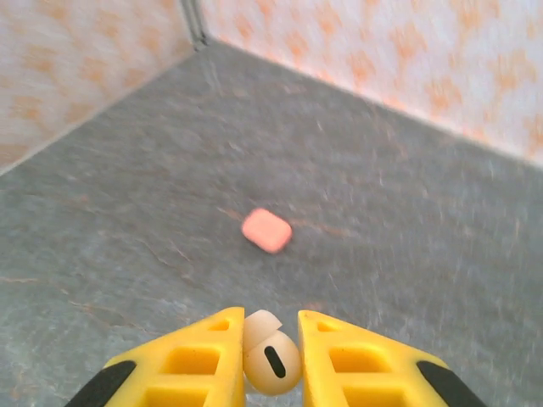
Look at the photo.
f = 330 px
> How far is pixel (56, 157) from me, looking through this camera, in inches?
Looks like 22.3 in.
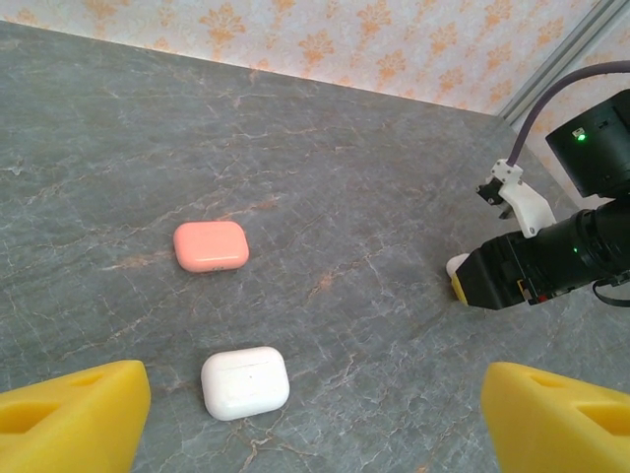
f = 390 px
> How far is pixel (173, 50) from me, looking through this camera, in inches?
Looks like 20.1 in.
